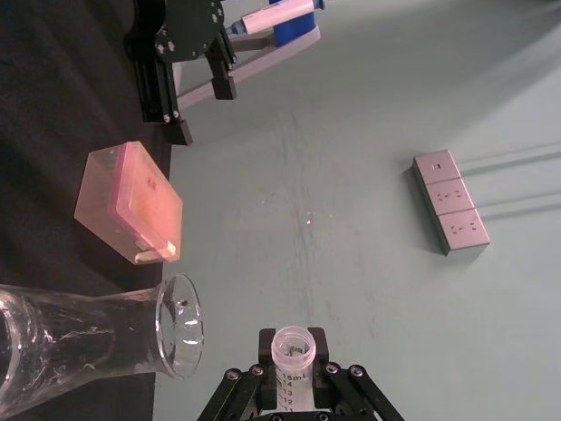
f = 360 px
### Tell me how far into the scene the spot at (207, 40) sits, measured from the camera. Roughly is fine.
roughly 26 cm

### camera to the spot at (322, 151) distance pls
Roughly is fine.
roughly 98 cm

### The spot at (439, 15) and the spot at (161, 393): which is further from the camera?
the spot at (439, 15)

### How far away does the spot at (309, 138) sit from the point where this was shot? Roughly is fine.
roughly 101 cm

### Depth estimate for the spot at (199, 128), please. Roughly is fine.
roughly 110 cm

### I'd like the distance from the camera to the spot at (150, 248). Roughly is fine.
roughly 37 cm

